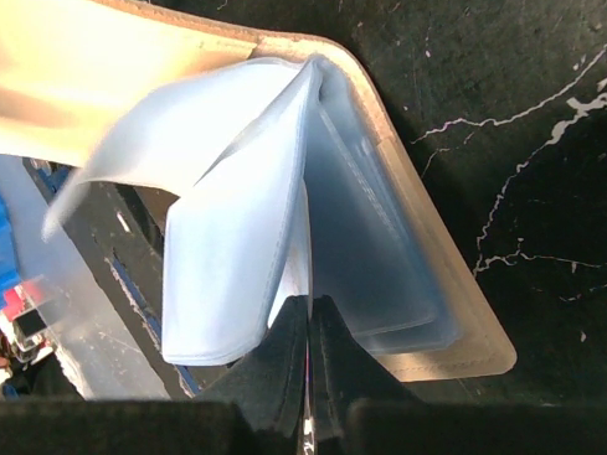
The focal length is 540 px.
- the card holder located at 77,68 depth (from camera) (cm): 13.6
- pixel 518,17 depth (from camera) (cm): 9.1
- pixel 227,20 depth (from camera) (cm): 14.9
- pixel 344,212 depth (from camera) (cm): 13.4
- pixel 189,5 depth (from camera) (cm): 15.9
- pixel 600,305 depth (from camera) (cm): 10.4
